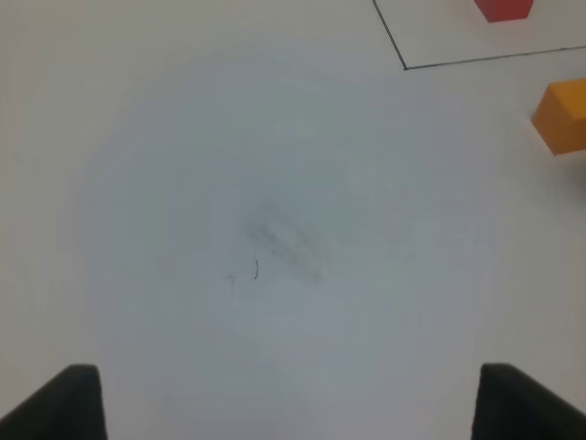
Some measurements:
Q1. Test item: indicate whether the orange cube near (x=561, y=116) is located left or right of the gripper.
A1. right

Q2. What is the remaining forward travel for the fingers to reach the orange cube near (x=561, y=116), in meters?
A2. 0.344 meters

